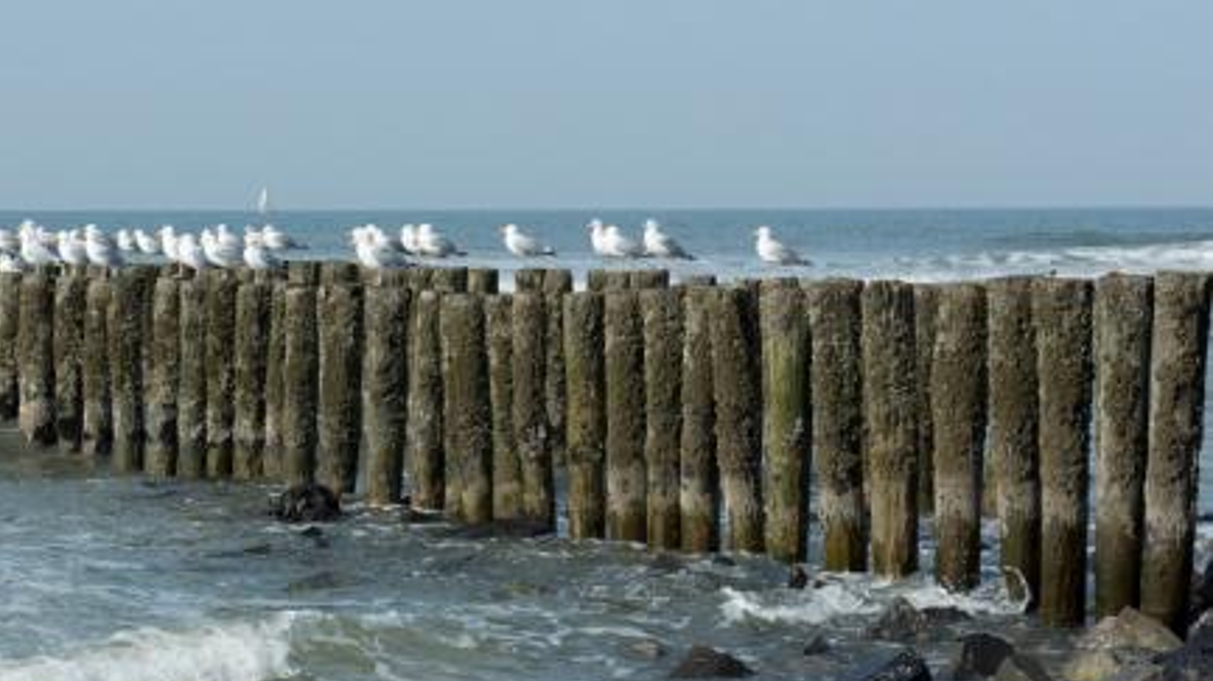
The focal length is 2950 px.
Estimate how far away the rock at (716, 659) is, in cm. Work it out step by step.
Edges: (670, 670), (754, 670)
Real size ≈ 34.9 cm
Size in pixels = 754 − 670 = 84 px
Distance = focal length × real size ÷ size in pixels = 2950 × 34.9 ÷ 84 = 1225.7 cm
